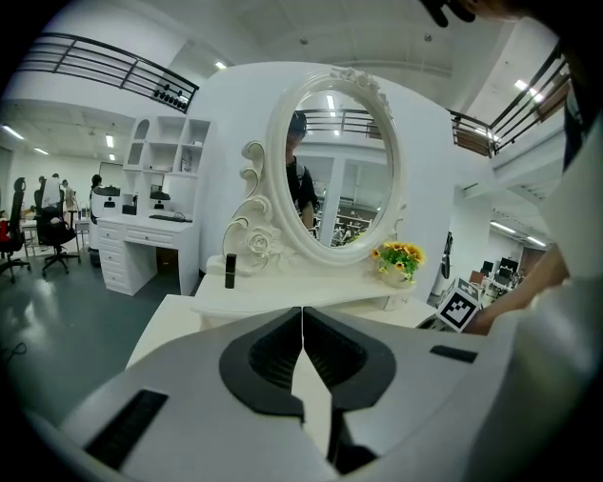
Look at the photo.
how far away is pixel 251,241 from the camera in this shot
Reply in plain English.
Roughly 31.9 centimetres from the viewpoint.
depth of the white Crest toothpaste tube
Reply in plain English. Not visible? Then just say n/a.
n/a
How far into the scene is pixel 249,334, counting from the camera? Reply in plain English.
It's roughly 6.7 centimetres from the lens.
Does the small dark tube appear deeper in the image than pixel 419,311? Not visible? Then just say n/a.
No.
